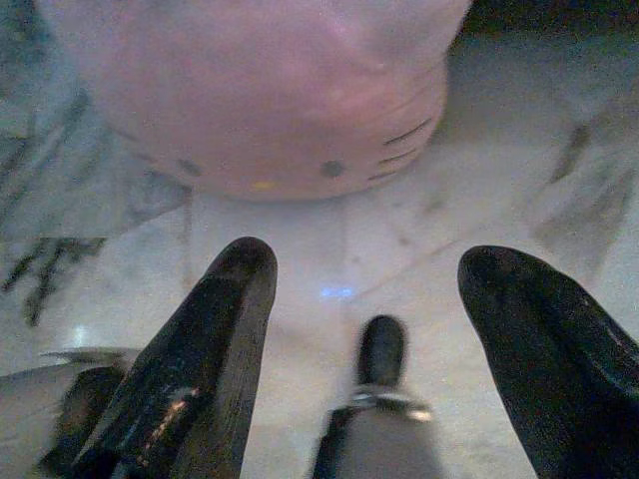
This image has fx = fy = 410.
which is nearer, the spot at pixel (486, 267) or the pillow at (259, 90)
the spot at pixel (486, 267)

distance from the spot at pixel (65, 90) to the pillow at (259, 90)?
63 cm

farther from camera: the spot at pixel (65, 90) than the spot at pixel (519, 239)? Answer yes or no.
yes

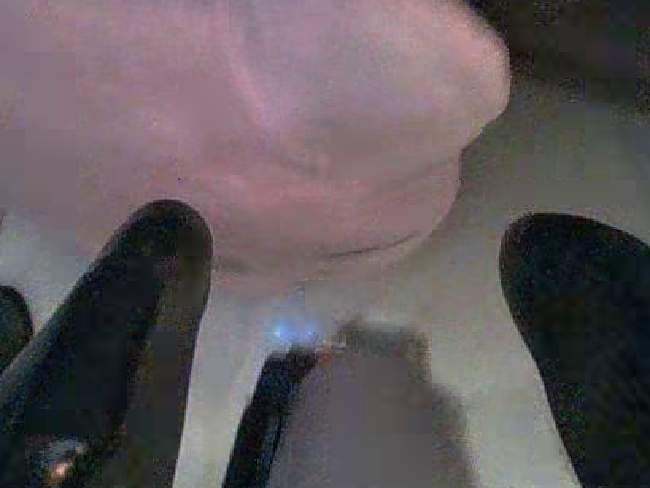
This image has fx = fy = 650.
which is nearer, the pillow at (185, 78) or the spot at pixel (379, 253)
the pillow at (185, 78)

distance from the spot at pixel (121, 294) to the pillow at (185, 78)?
24 cm

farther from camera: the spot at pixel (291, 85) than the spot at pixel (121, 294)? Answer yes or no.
yes

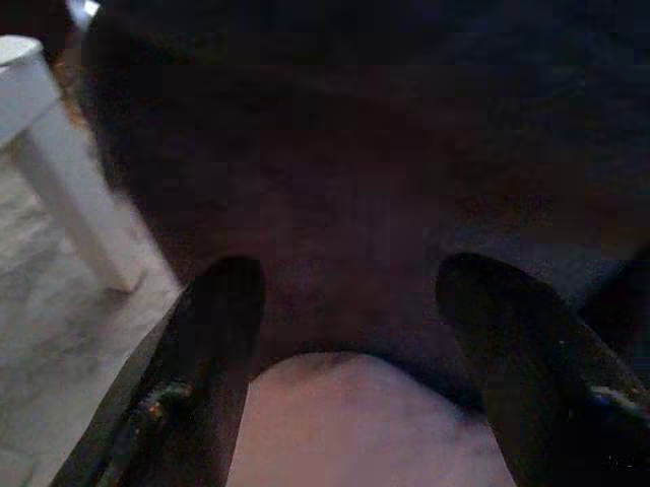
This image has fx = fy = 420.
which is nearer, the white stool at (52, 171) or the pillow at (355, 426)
the pillow

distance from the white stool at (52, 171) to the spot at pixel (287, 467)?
40 cm

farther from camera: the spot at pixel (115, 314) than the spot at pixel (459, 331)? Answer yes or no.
yes

